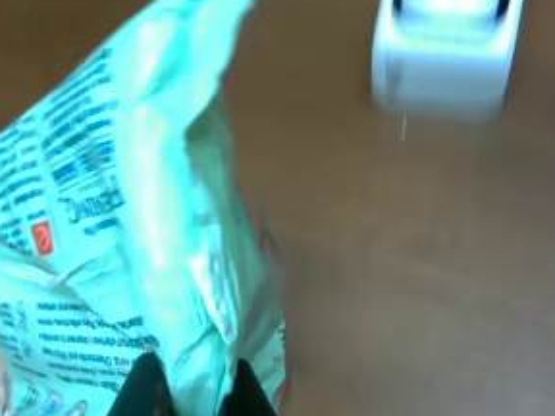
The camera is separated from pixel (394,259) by 0.423 m.
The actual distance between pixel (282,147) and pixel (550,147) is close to 0.180 m.
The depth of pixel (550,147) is 0.436 m.
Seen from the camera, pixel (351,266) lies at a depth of 0.424 m.
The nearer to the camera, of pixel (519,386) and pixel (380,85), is pixel (519,386).
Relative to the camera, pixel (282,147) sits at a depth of 0.470 m.
